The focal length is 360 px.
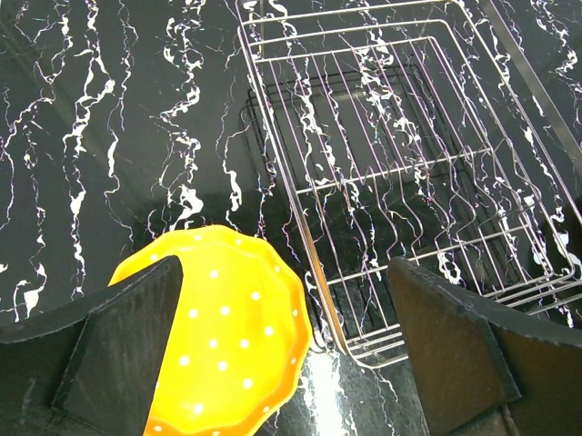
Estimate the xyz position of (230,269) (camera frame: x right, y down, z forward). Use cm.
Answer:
(-6.2, 4.8, 35.4)

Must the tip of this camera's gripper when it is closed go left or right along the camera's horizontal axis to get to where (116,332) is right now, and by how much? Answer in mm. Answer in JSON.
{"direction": "left", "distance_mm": 44}

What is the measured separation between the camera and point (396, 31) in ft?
1.791

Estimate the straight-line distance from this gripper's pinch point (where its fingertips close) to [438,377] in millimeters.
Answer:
70

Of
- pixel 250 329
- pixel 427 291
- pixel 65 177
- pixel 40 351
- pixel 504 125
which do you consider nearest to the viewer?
pixel 40 351

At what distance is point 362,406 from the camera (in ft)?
1.196

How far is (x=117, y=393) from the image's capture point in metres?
0.093

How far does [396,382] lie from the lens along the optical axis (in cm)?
37.6

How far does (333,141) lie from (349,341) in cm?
24.9

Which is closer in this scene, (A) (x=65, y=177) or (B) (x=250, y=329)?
(B) (x=250, y=329)

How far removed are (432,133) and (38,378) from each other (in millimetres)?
511

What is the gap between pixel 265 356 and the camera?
0.325 metres

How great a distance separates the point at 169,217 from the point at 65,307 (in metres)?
0.330

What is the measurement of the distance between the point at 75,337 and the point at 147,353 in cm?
4.2

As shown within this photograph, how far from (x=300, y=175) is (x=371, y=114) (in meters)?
0.141

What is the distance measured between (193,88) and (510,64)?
19.20 inches

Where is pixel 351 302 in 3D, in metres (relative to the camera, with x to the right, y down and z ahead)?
(0.067, 0.091, 0.399)

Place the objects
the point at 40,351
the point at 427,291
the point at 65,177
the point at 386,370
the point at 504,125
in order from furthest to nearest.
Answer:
the point at 504,125 → the point at 65,177 → the point at 386,370 → the point at 427,291 → the point at 40,351

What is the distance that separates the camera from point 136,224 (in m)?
0.398

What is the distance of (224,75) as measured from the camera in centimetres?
47.8

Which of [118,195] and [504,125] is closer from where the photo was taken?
[118,195]

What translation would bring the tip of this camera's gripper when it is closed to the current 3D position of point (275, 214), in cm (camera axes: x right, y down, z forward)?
(-1.9, -2.7, 27.3)

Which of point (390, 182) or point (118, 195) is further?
point (390, 182)

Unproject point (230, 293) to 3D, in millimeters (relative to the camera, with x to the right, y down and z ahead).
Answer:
(-60, 71, 345)

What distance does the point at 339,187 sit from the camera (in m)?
0.442

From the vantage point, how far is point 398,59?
52.6 cm

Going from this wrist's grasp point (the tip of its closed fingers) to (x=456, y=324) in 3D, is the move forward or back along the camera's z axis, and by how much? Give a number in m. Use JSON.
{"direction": "back", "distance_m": 0.058}
